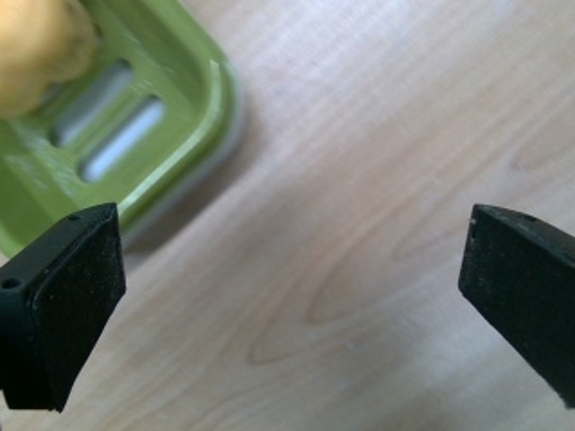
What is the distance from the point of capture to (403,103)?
0.142 metres

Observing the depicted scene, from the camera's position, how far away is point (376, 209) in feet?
0.478

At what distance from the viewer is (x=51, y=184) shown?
139 mm

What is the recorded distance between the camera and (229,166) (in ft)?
0.483

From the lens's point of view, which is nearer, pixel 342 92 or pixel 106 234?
pixel 106 234

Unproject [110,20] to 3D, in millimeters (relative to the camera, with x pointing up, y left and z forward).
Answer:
(70, 64, 135)

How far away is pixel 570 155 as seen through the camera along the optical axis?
0.139 m

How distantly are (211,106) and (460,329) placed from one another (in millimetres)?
118

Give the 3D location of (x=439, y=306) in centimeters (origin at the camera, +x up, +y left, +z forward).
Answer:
(-3.3, -5.5, 14.7)

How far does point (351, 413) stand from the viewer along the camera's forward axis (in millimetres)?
154

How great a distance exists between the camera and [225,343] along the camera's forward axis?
15.4 cm

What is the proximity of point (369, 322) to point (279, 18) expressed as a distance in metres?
0.117

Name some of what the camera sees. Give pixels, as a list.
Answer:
- dish [168, 135]

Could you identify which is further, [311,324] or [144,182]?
[311,324]

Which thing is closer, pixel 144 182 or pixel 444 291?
pixel 144 182

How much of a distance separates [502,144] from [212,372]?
0.450 ft

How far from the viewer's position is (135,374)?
158 mm

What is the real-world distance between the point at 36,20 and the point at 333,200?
4.34 inches
